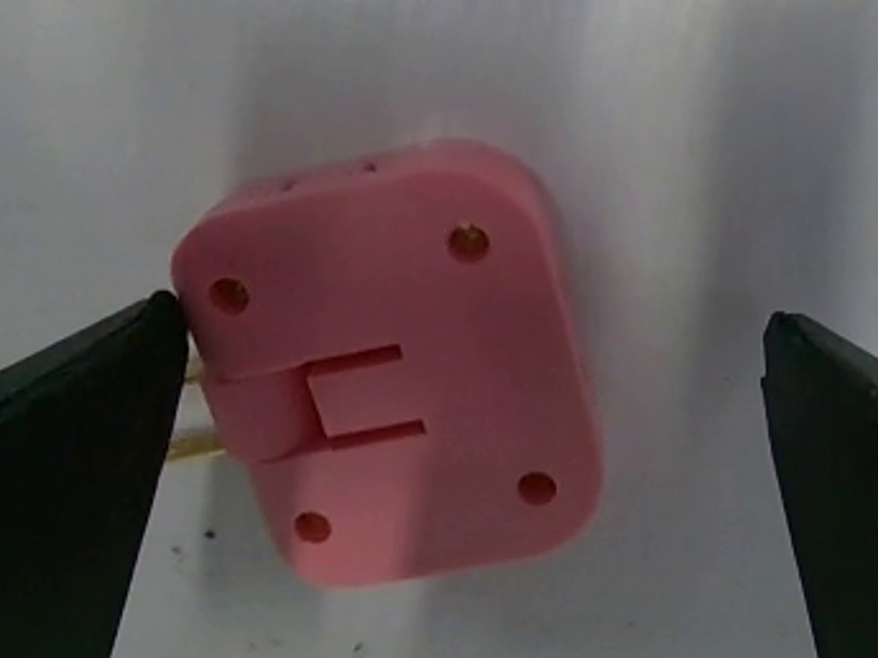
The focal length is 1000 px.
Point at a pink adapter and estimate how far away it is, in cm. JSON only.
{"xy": [376, 304], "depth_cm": 14.4}
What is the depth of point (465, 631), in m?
0.181
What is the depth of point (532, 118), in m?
0.152
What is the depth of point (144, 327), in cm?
13.3
